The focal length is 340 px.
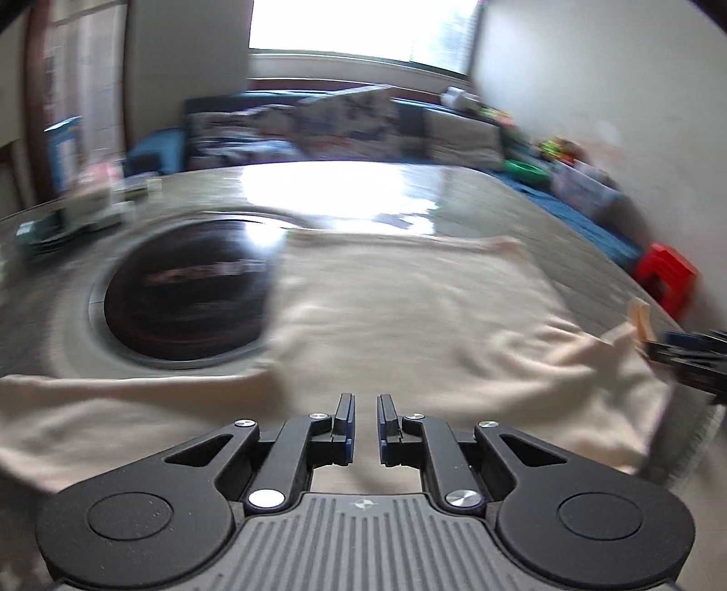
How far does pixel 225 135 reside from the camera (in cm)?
148.7

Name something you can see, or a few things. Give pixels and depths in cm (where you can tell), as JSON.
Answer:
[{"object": "cream garment", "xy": [400, 318], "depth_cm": 26.5}, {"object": "glass-topped table", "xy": [346, 191]}, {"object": "dark round inset", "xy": [191, 305], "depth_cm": 25.9}]

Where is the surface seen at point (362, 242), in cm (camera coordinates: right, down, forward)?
(-0.4, -8.4, 35.8)

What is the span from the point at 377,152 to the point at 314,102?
49.5 centimetres

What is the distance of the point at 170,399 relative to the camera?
18.2cm

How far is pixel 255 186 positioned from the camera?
46.5 cm

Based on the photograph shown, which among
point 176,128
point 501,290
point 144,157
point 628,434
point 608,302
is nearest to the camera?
point 628,434

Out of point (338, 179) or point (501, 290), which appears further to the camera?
point (338, 179)

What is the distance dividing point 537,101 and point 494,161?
0.782 meters

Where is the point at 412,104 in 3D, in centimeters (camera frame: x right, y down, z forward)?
(30.9, -143.3, 190.4)

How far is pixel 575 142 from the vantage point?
1.810m

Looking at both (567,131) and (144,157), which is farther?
(567,131)

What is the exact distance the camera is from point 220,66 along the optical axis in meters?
1.437

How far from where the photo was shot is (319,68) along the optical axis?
2.095m

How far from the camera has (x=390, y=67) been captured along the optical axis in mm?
2265

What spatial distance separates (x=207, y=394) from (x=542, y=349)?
0.257 meters

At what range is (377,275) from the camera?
31.1 centimetres

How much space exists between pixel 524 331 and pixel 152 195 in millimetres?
529
